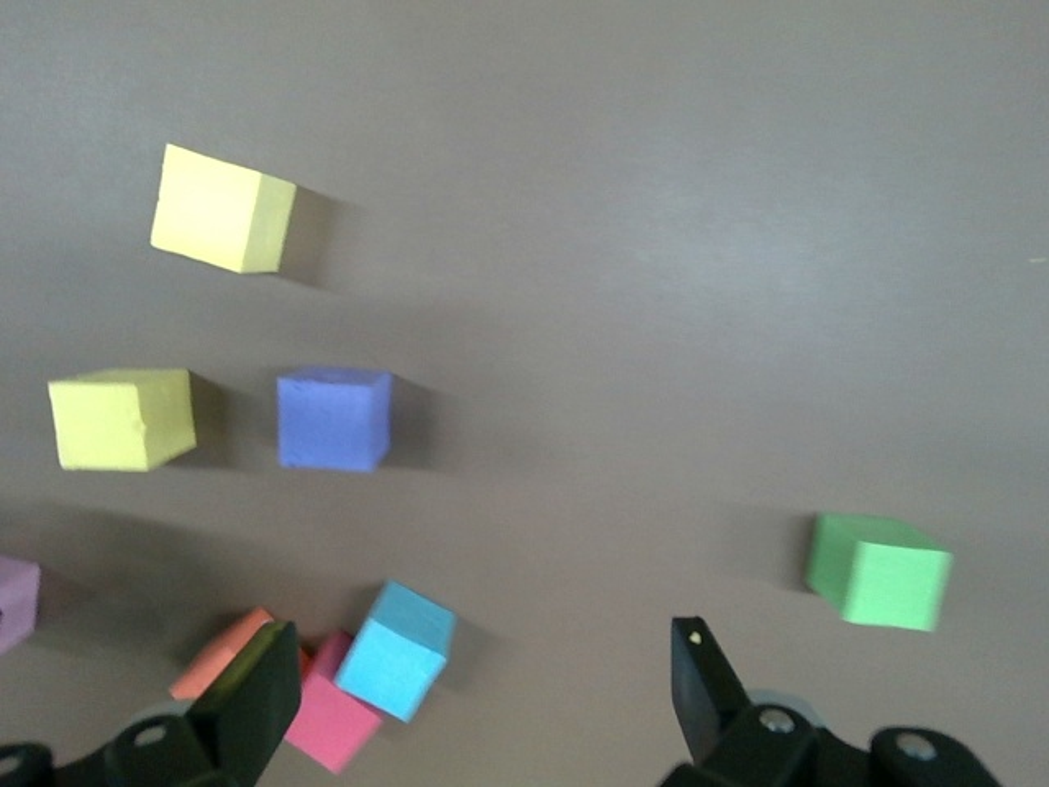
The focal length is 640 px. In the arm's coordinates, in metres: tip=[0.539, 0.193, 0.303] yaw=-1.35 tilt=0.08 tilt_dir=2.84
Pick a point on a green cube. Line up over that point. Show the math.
Green cube: at (879, 569)
Going straight down, the gripper lands at: (526, 399)
Offset right in the image ≈ 0.240 m
Offset up in the image ≈ -0.108 m
Image right, in the arm's axes = (cos(yaw), sin(yaw)) = (cos(-1.35), sin(-1.35)) = (0.219, -0.976)
Image up, in the arm's axes = (-sin(yaw), cos(yaw)) = (0.976, 0.219)
Move = offset right · image right + offset up · image up = 0.240 · (0.219, -0.976) + (-0.108) · (0.976, 0.219) = (-0.053, -0.258) m
New position = tip + move = (0.539, 0.193) + (-0.053, -0.258) = (0.486, -0.065) m
Distance to move = √((-0.053)² + (-0.258)²) = 0.263 m
Lined up already (within 0.02 m)? 0.263 ≥ 0.02, so no
